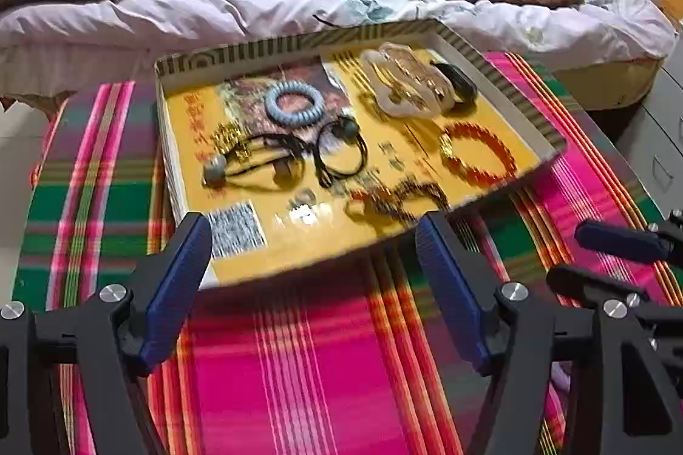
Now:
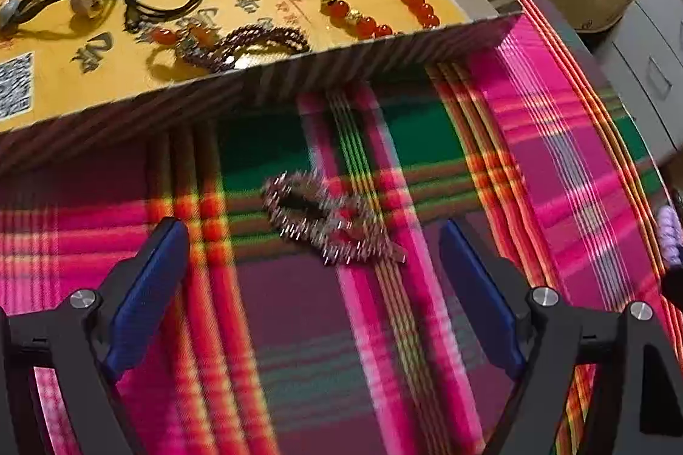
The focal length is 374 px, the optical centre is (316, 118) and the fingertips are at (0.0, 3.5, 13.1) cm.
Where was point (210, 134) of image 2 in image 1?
[395, 252]
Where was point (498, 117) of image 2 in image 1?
[555, 221]
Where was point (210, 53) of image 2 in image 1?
[390, 206]
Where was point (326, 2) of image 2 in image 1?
[446, 158]
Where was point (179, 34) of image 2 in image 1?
[370, 196]
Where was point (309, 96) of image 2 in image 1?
[447, 224]
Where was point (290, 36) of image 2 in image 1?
[431, 188]
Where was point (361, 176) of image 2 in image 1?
[482, 270]
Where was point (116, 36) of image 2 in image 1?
[316, 192]
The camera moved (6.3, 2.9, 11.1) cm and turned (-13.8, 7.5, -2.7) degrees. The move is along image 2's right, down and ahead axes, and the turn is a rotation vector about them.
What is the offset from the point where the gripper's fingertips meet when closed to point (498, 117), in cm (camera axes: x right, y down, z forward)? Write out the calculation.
Same point in image 1: (555, 221)
Lens distortion: too large to triangulate
Depth ≈ 19.2 cm
Right of the camera ≈ 10.2 cm
Down from the camera ≈ 0.0 cm
From the fingertips = (right, down, depth) - fingertips = (10.2, 0.0, 19.2) - (0.0, 3.5, 13.1) = (10.2, -3.5, 6.1) cm
Between the fingers? no
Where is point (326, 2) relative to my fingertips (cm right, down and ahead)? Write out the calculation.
Same point in image 1: (446, 158)
Lens distortion: too large to triangulate
Depth ≈ 20.1 cm
Right of the camera ≈ 0.6 cm
Down from the camera ≈ -6.5 cm
From the fingertips = (right, down, depth) - fingertips = (0.6, -6.5, 20.1) - (0.0, 3.5, 13.1) = (0.6, -10.0, 7.0) cm
Between the fingers? no
